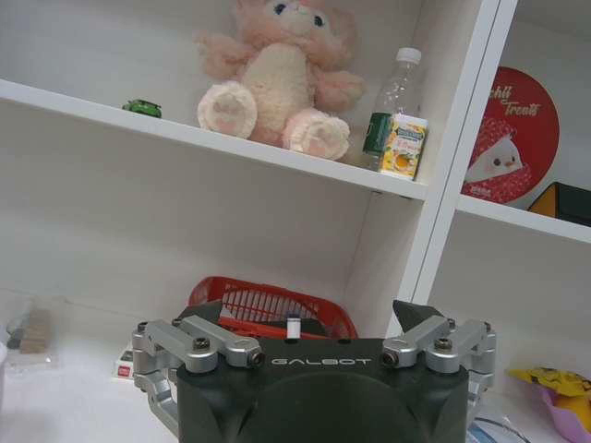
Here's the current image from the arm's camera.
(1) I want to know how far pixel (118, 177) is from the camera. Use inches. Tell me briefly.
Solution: From the viewpoint of this photo, pixel (118, 177) is 25.0 inches away.
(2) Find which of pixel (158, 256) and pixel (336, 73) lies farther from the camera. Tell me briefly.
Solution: Of pixel (158, 256) and pixel (336, 73), the more remote from the camera is pixel (158, 256).
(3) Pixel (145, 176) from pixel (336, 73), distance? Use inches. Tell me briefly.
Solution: The distance from pixel (145, 176) to pixel (336, 73) is 14.5 inches.
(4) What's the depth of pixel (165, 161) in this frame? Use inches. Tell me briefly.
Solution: From the viewpoint of this photo, pixel (165, 161) is 25.0 inches away.
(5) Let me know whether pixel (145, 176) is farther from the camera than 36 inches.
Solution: no
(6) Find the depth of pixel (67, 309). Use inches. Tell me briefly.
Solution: The z-distance from the camera to pixel (67, 309) is 25.1 inches.
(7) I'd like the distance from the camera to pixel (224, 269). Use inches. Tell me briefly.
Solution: The estimated depth of pixel (224, 269) from the camera is 26.2 inches.
